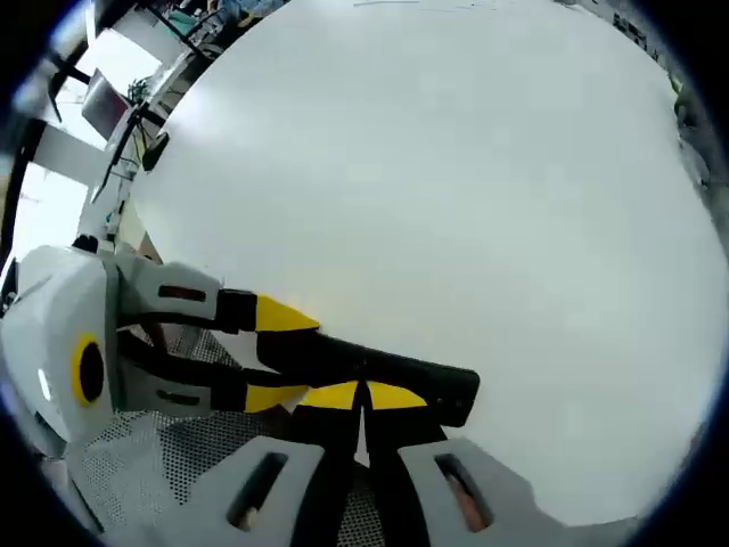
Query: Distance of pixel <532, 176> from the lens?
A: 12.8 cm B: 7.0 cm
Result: A
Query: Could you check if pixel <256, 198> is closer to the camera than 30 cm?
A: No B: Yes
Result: B
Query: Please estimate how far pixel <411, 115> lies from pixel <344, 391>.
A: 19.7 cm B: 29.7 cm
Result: A
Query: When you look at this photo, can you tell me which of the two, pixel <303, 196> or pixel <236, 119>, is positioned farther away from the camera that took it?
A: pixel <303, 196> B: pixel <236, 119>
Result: B
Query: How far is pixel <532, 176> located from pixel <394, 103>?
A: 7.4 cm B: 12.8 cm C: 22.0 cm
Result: B
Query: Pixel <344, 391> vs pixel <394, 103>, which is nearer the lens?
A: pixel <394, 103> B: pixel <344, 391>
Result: B
